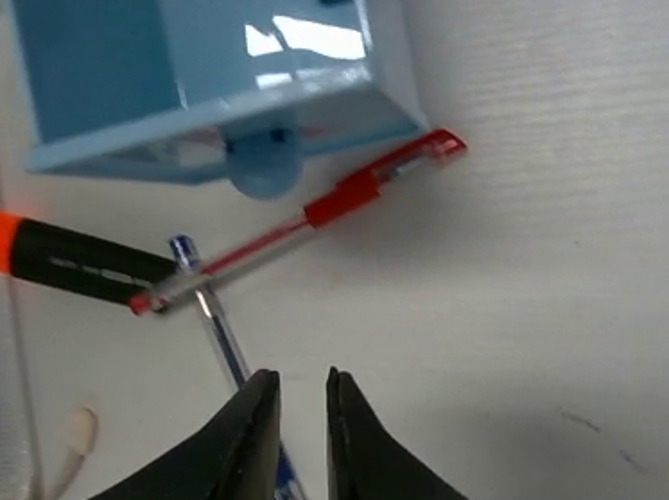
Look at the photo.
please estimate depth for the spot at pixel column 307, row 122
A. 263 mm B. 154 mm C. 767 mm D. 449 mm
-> B.
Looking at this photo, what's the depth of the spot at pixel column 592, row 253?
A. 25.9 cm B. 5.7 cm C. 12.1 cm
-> A.
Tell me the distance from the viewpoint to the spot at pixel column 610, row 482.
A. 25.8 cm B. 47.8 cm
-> A.
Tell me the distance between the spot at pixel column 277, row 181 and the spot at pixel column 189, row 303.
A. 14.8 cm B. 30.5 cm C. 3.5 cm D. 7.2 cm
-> A.
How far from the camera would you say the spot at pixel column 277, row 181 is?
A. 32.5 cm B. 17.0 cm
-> B.
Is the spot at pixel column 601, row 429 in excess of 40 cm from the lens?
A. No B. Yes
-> A.
